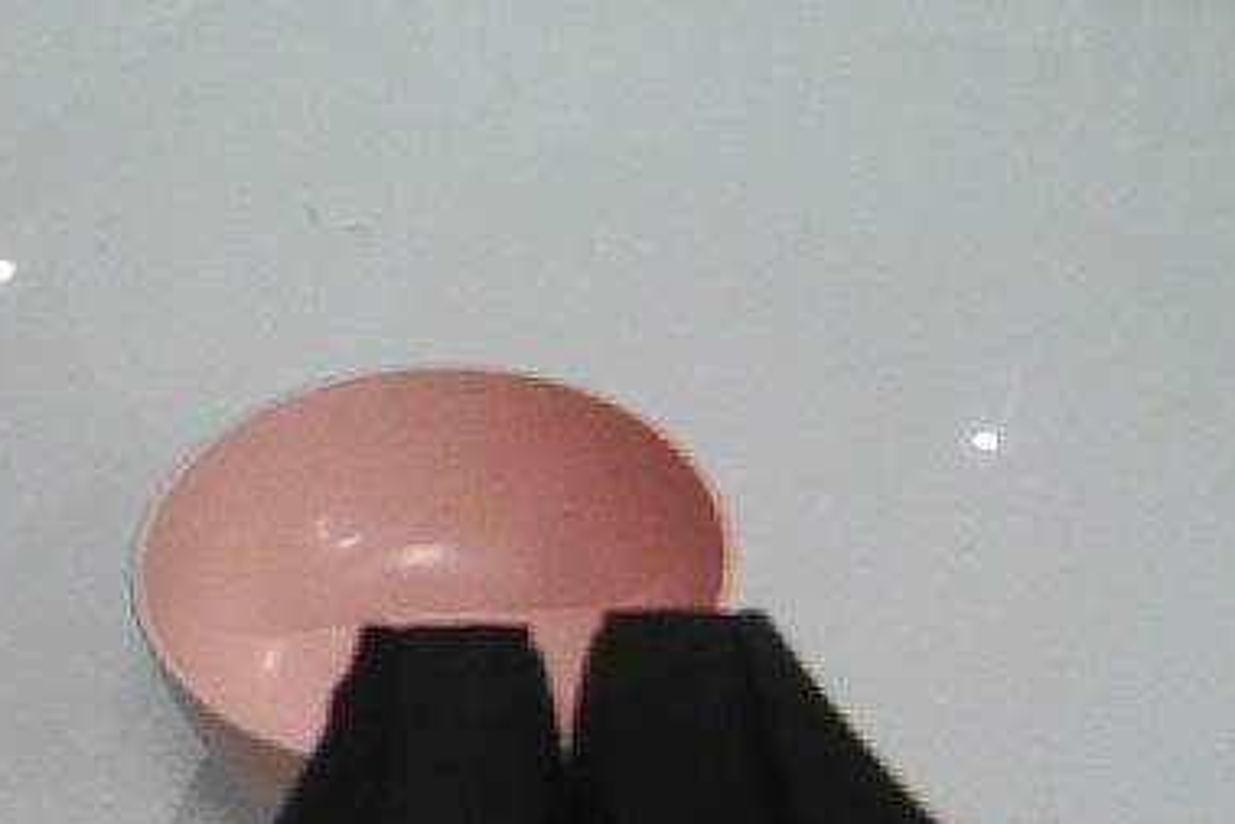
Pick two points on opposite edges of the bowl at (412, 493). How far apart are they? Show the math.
Real span ≈ 13.2 cm
Opposite edges: (136, 596), (723, 509)
Span in the image = sqrt((723 - 136)^2 + (596 - 509)^2) = 593 px
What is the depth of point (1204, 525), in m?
0.454
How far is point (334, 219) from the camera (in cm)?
59.0
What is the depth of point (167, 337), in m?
0.525
